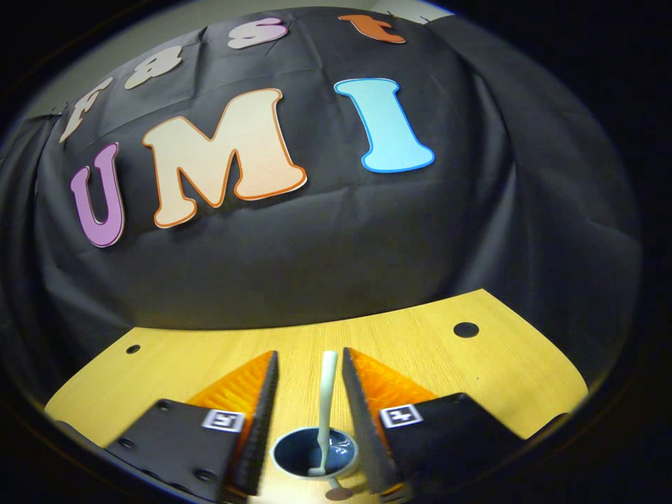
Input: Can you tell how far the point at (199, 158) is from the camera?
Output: 0.396 m
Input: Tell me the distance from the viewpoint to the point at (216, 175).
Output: 0.416 m
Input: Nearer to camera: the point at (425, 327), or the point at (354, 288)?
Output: the point at (425, 327)
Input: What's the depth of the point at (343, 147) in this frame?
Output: 0.445 m
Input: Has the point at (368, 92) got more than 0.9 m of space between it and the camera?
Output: no
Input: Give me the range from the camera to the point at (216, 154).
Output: 0.403 m
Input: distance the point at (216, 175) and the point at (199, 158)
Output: 0.070 m
